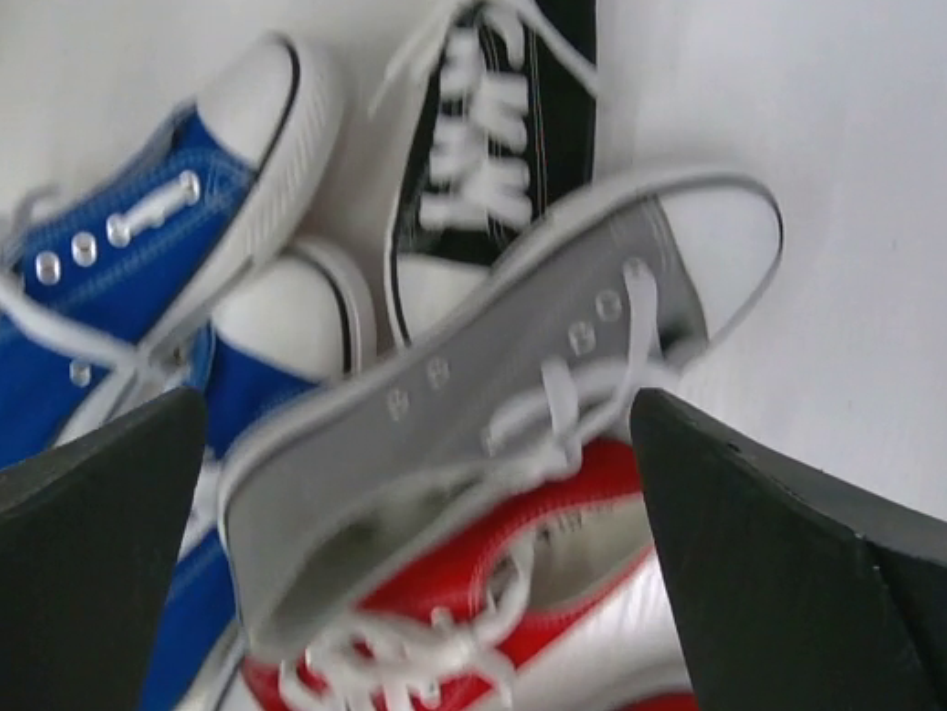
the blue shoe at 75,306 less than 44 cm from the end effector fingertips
yes

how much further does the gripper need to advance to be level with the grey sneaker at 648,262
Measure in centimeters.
9.5 cm

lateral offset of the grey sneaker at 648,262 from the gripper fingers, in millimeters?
80 mm right

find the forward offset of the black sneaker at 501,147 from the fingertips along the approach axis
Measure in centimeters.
14.2 cm

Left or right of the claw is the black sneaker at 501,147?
right

